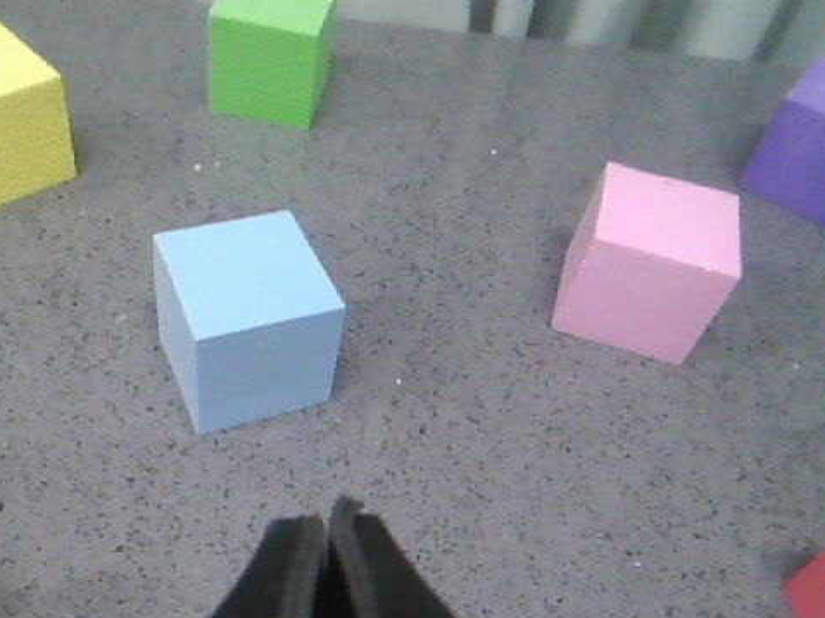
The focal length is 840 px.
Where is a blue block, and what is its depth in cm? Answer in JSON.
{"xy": [251, 311], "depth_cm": 31.4}
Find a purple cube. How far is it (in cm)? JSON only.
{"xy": [812, 164], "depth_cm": 46.8}
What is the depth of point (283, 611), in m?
0.090
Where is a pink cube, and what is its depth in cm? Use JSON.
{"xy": [651, 271], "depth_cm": 36.8}
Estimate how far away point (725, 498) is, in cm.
35.7
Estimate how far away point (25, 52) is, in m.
0.409
